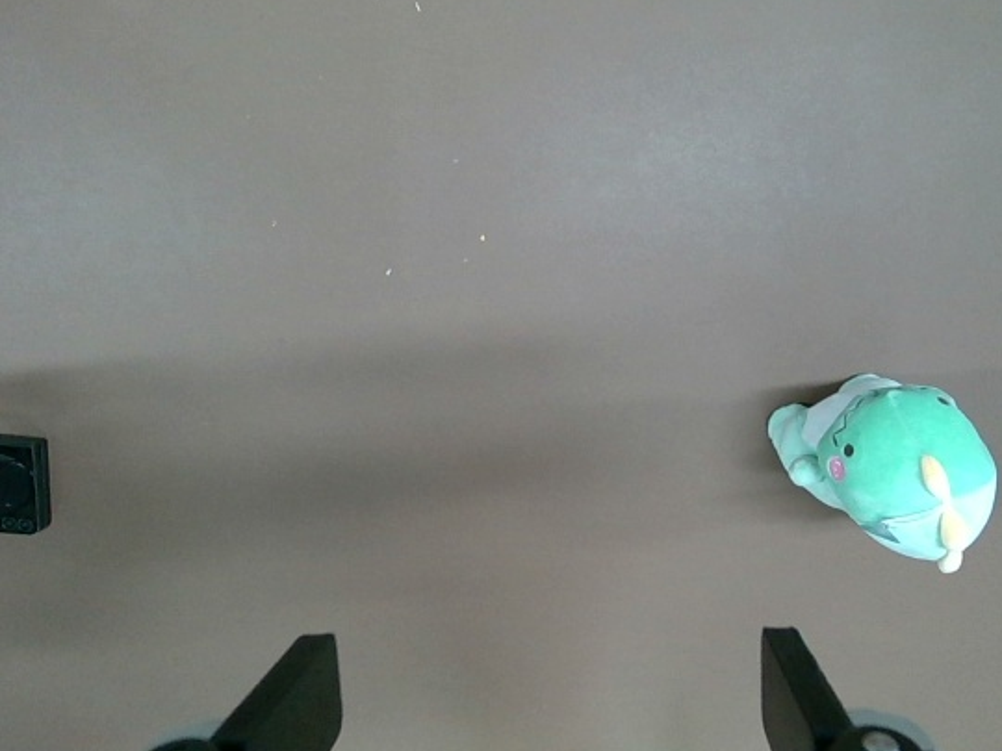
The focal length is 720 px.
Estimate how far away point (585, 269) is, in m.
0.581
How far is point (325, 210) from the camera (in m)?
0.570
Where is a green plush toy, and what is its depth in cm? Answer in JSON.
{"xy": [887, 453], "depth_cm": 43.6}
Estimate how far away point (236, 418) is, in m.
0.603
